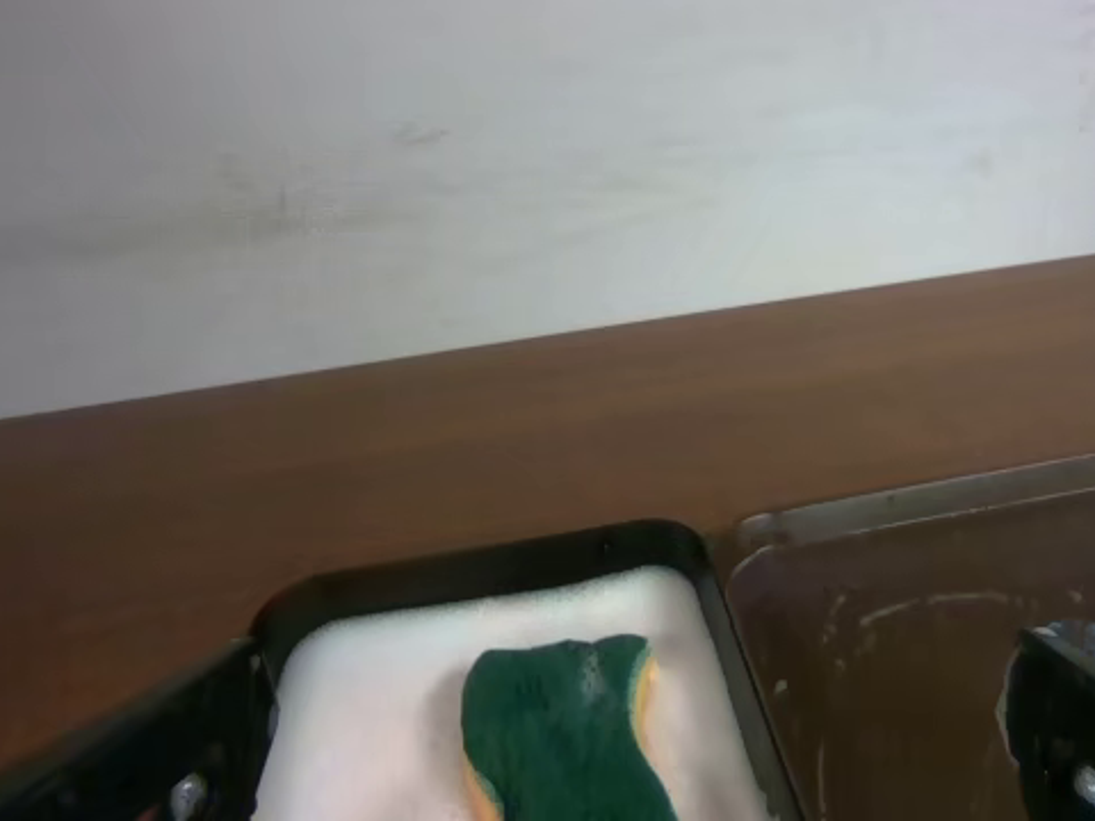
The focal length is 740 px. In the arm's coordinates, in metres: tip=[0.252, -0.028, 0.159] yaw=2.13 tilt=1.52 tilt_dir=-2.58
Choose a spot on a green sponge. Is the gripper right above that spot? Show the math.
Green sponge: pixel (557, 694)
Going straight down, the gripper lands: below the image
Offset right in the image ≈ -0.040 m
Offset up in the image ≈ 0.110 m
Image right, in the arm's axes = (cos(yaw), sin(yaw)) = (cos(2.13), sin(2.13)) = (-0.531, 0.848)
Image up, in the arm's axes = (-sin(yaw), cos(yaw)) = (-0.848, -0.531)
Move = offset right · image right + offset up · image up = -0.040 · (-0.531, 0.848) + 0.110 · (-0.848, -0.531) = (-0.072, -0.092) m
Target = tip + move = (0.252, -0.028) + (-0.072, -0.092) = (0.180, -0.120) m
Length of the move = √((-0.072)² + (-0.092)²) = 0.117 m
Lined up (within 0.02 m)? 0.117 ≥ 0.02, so no
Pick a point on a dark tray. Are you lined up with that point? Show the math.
Dark tray: pixel (893, 582)
Going straight down, the gripper lands: below the image
Offset right in the image ≈ 0.102 m
Offset up in the image ≈ 0.189 m
Image right, in the arm's axes = (cos(yaw), sin(yaw)) = (cos(2.13), sin(2.13)) = (-0.531, 0.848)
Image up, in the arm's axes = (-sin(yaw), cos(yaw)) = (-0.848, -0.531)
Move = offset right · image right + offset up · image up = 0.102 · (-0.531, 0.848) + 0.189 · (-0.848, -0.531) = (-0.214, -0.014) m
Target = tip + move = (0.252, -0.028) + (-0.214, -0.014) = (0.038, -0.042) m
Length of the move = √((-0.214)² + (-0.014)²) = 0.214 m
Lined up (within 0.02 m)? 0.214 ≥ 0.02, so no
